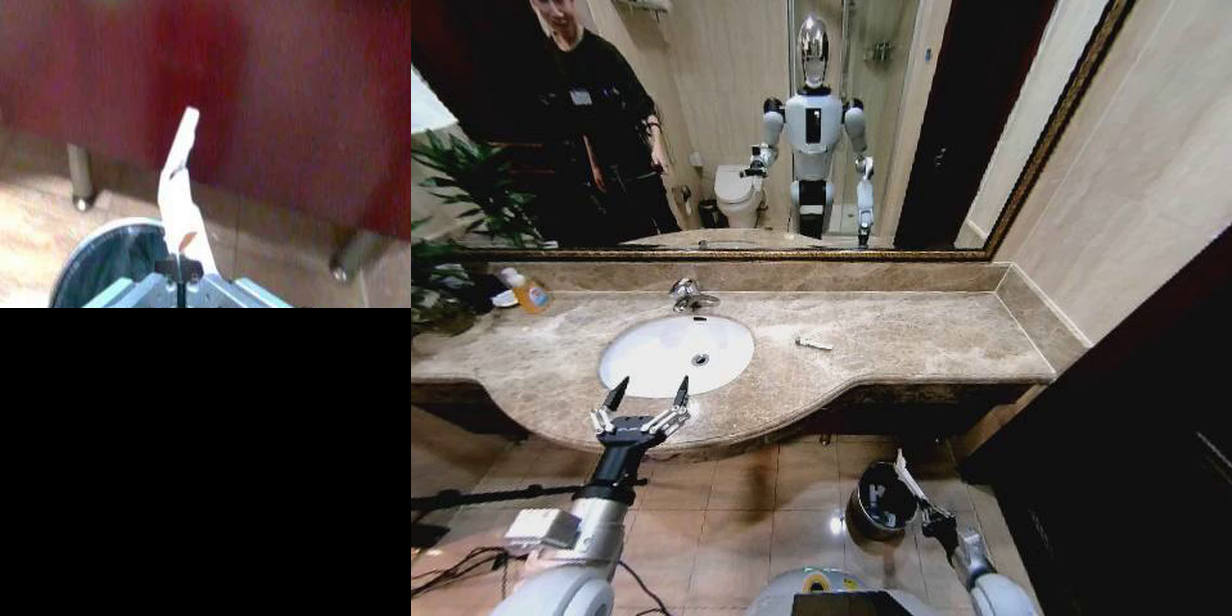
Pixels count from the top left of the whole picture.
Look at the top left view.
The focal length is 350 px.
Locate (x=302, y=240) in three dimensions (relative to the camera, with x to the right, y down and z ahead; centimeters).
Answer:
(21.8, 14.9, 84.4)

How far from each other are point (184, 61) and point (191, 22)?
49mm

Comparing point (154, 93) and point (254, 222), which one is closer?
point (154, 93)

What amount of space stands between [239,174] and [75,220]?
388 mm

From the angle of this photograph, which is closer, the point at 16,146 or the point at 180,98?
the point at 180,98

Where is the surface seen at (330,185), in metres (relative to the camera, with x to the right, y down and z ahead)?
(0.200, 0.038, 0.603)

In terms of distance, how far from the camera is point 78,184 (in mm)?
741

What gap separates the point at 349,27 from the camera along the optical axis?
1.500ft

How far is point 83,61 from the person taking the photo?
52.6cm

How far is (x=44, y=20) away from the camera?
1.616 feet

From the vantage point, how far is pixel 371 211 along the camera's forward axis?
24.49 inches

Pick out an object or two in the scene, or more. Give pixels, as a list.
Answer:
- packet (183, 179)

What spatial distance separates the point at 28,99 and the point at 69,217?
25.6 centimetres

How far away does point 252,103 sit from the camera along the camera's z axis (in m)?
0.532

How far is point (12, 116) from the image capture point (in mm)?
606

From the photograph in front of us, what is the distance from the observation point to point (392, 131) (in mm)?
531

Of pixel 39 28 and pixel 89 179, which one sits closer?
pixel 39 28

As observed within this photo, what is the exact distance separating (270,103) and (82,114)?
31.0 cm
